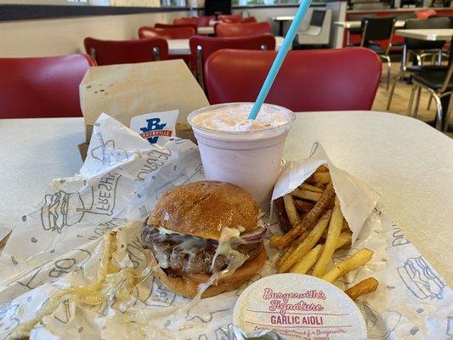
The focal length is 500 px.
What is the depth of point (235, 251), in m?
0.44
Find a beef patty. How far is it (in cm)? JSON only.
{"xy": [189, 252], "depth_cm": 44.9}
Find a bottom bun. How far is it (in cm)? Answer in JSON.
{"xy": [195, 280], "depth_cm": 43.6}
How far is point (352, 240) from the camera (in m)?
0.47
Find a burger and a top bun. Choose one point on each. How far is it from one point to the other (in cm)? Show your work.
Burger: pixel (205, 238), depth: about 44.5 cm
Top bun: pixel (205, 209), depth: about 44.6 cm
Gap in the image plane: about 2.6 cm
Depth gap = 44.6 - 44.5 = 0.1 cm
Distance = sqrt(gap in the image plane^2 + depth gap^2) = sqrt(2.6^2 + 0.1^2) = 2.6 cm
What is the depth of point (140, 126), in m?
0.60
